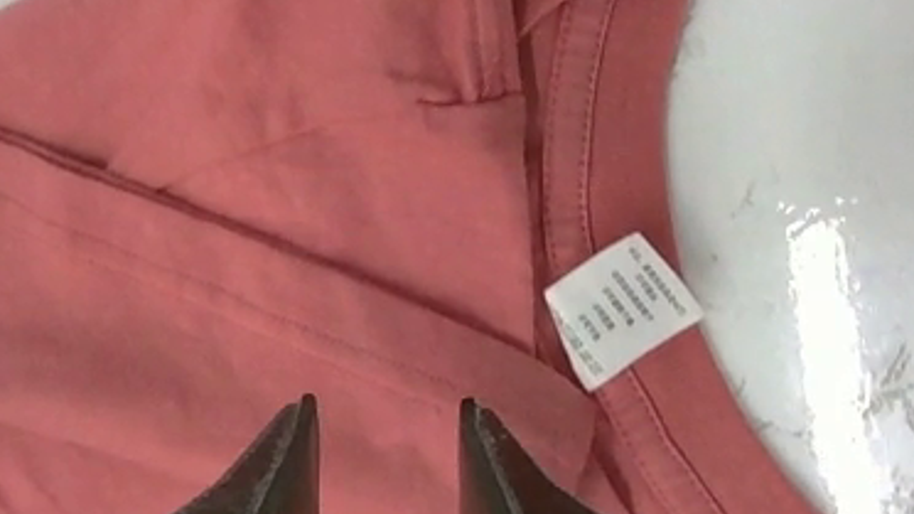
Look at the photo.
The cloth at (291,148) is placed, relative to the white label, to the left in this shot.
Looking at the image, the white label is positioned relative to the cloth at (291,148) in this vertical direction: down.
